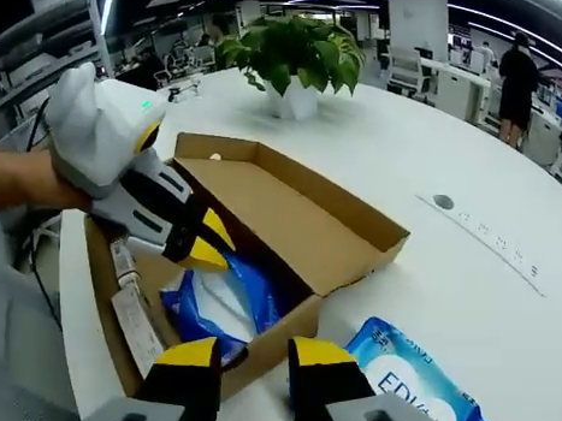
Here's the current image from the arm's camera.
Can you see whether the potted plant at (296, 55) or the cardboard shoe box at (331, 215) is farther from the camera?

potted plant

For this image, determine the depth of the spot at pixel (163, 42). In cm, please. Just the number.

477

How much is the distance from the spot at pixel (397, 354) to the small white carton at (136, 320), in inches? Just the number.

9

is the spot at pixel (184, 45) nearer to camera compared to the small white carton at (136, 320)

Nope

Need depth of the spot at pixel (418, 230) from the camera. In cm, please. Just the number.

33

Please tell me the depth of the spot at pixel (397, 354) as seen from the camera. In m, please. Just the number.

0.17

